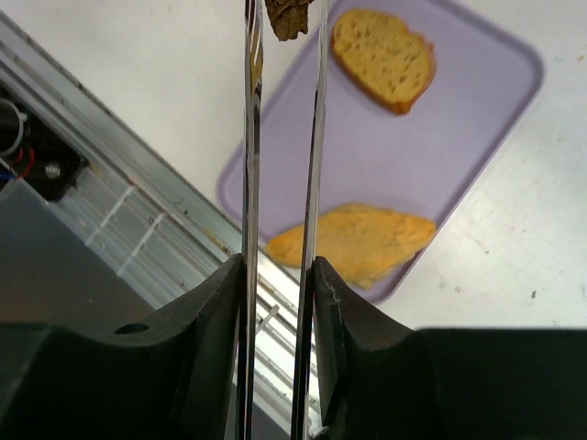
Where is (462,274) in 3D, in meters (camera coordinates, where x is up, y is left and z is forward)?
(-0.051, -0.174, 0.369)

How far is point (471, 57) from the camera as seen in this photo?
0.359 metres

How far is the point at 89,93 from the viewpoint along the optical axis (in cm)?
42.3

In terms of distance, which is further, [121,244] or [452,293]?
[121,244]

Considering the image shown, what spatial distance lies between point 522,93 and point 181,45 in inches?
14.41

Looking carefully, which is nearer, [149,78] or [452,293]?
[452,293]

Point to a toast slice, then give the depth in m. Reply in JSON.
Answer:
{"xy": [383, 58], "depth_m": 0.351}

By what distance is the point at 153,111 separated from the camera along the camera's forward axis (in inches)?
16.14

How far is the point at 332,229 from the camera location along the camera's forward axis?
13.48 inches

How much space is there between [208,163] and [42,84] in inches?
9.42

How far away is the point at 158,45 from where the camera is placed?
1.338 ft

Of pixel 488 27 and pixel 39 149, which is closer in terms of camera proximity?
pixel 488 27

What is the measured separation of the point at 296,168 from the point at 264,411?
27.4 centimetres

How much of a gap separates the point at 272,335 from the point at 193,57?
1.067ft

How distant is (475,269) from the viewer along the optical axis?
1.204ft

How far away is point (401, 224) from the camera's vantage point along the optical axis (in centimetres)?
32.3

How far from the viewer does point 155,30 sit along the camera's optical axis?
0.408 meters

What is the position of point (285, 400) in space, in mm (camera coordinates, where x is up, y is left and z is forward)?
(-196, 9, 400)
